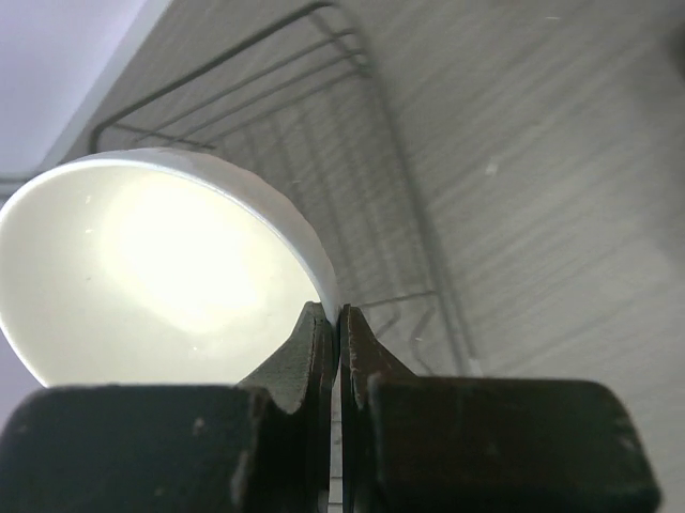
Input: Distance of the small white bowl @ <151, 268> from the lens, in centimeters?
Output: 17.5cm
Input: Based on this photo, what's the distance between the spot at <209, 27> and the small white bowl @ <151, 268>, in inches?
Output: 12.9in
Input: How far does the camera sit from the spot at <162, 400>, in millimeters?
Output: 33mm
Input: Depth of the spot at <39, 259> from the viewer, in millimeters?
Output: 147mm
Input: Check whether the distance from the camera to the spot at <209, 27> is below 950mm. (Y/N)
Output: Y
